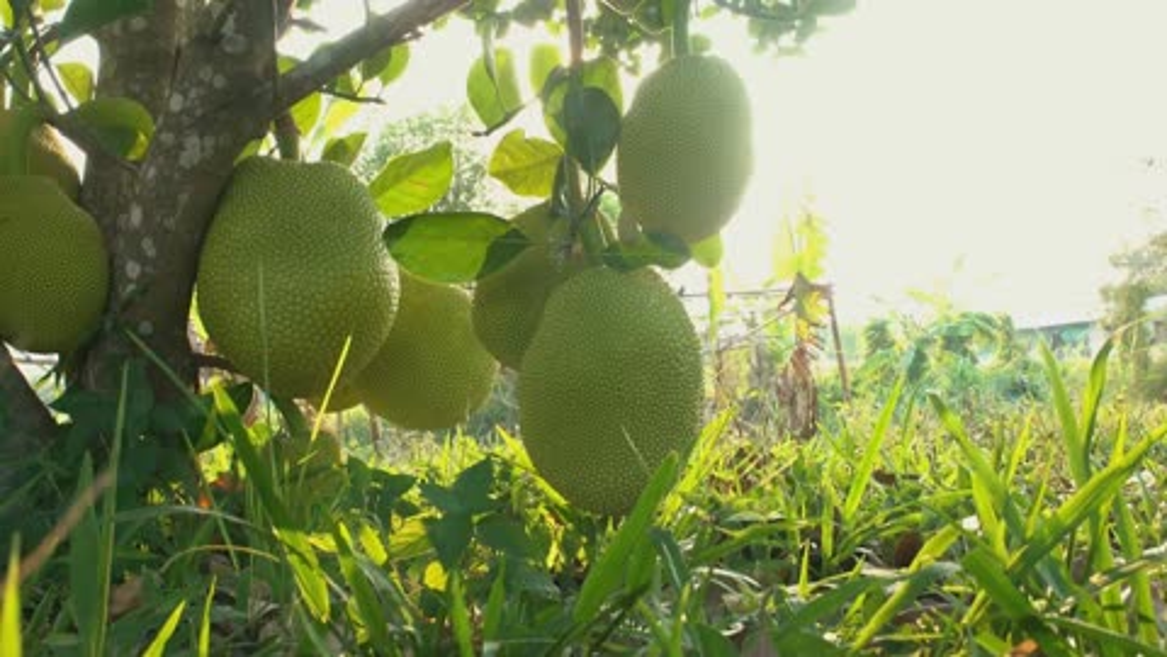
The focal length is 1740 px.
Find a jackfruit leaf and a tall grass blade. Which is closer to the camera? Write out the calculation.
Jackfruit leaf: pixel (453, 244), depth: about 241.4 cm
Tall grass blade: pixel (278, 512), depth: about 177.4 cm
Compare the depths: 177.4 < 241.4
Closer: tall grass blade
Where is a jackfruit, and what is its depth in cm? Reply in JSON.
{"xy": [609, 388], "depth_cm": 228.7}
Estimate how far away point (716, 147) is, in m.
2.54
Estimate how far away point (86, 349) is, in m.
2.60
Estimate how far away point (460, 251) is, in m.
2.42
